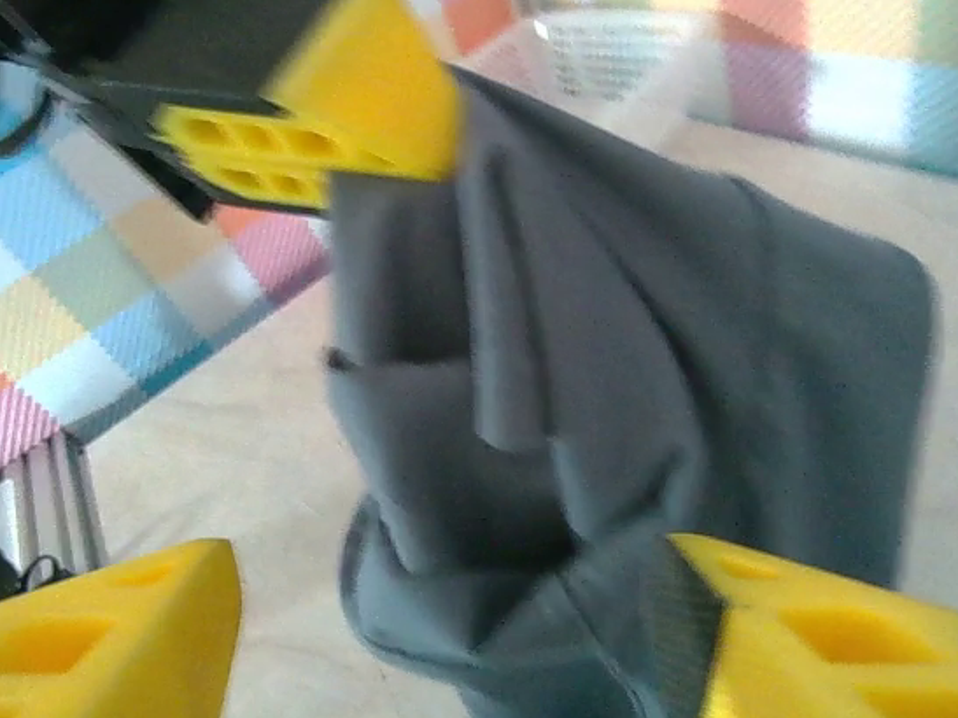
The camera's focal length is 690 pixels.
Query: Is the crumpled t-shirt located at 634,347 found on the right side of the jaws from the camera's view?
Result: yes
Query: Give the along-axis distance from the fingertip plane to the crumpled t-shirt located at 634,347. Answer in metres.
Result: That'd be 0.061 metres.
